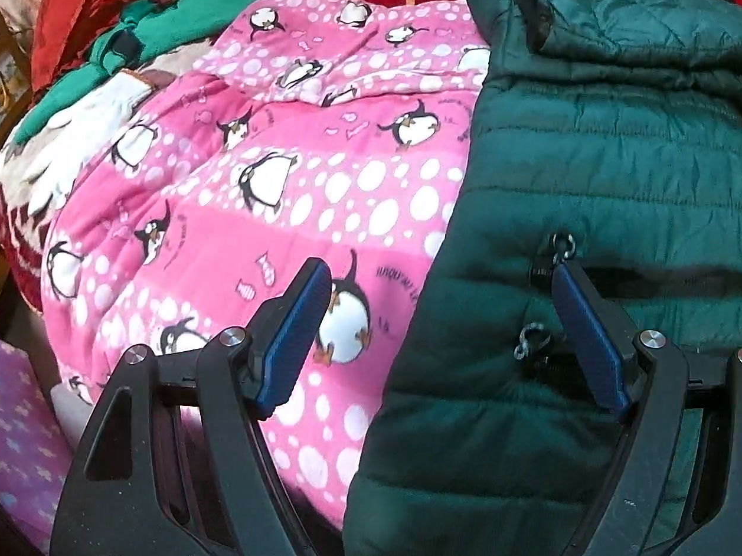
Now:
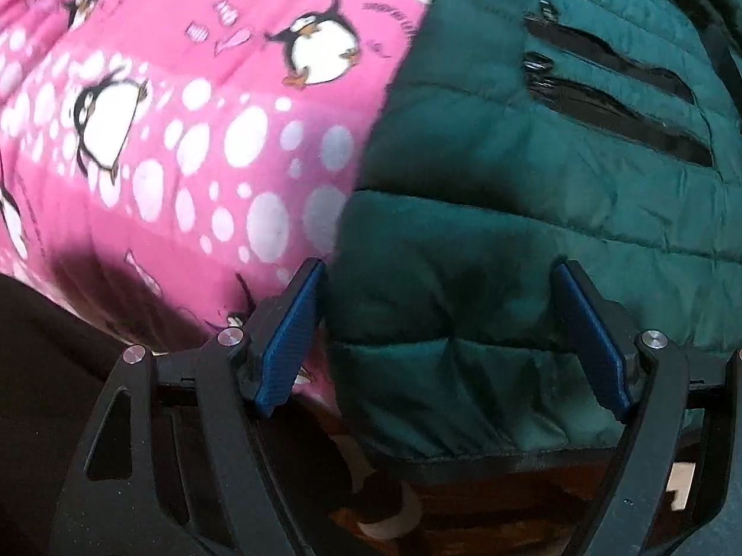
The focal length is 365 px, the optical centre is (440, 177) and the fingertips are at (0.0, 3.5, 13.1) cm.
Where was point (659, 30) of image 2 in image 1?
[710, 196]
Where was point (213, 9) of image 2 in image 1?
[256, 264]
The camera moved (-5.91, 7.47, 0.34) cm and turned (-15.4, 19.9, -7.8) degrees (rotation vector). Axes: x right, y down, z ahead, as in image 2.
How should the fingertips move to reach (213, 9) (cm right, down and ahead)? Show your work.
Match in image 1: (256, 264)
Lens distortion: too large to triangulate
Depth ≈ 15.1 cm
Right of the camera ≈ -12.1 cm
Down from the camera ≈ -9.0 cm
From the fingertips = (right, down, depth) - fingertips = (-12.1, -9.0, 15.1) - (0.0, 3.5, 13.1) = (-12.1, -12.5, 2.0) cm
Would closing now pinch that exact spot? no
